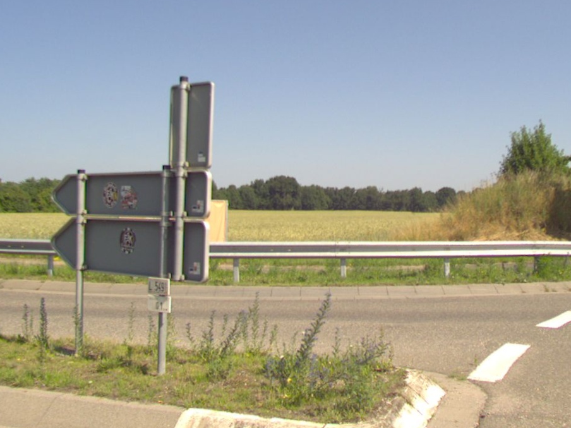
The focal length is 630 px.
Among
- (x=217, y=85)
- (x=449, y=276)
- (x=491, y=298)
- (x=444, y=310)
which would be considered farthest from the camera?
(x=449, y=276)

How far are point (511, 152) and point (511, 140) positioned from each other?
1451 millimetres

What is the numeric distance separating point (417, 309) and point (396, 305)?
471mm

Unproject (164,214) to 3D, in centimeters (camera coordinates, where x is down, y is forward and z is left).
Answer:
(0, 479, 90)

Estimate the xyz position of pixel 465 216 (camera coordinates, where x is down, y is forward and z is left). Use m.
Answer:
(0.11, 24.94, -7.25)

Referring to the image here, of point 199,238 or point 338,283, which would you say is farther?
point 338,283

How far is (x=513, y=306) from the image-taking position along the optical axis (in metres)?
9.49

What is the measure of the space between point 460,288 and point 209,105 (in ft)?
25.1

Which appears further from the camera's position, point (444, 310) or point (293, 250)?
point (293, 250)

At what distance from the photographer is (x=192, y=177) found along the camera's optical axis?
15.7 ft

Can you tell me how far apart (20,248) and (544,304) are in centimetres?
882

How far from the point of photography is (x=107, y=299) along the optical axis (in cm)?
1121

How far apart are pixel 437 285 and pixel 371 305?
180 centimetres

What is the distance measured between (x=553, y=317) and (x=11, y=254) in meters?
8.66

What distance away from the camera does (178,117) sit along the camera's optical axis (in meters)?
4.87

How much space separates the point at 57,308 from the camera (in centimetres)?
1004

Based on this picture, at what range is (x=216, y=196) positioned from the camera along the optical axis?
15.7 ft

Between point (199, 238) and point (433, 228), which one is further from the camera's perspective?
point (433, 228)

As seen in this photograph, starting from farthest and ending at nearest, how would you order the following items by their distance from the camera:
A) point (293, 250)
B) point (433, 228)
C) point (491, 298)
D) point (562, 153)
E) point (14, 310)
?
point (562, 153), point (433, 228), point (293, 250), point (491, 298), point (14, 310)

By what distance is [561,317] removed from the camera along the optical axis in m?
8.38

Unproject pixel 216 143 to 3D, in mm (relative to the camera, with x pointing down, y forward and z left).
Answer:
(-516, 4778, 509)

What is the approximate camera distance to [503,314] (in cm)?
886

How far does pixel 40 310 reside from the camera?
9.82m
